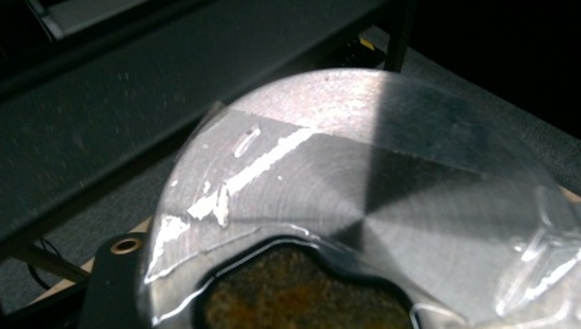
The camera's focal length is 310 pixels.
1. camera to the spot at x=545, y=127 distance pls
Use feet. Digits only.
4.0
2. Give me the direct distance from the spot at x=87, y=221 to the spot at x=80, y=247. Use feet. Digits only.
0.4
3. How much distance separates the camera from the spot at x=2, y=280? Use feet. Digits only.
3.9
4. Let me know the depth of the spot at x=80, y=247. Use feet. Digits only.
4.1
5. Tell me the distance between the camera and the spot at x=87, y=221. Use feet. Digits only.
4.3
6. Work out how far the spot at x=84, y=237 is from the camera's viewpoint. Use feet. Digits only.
4.2
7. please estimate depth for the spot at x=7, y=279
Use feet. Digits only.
3.9
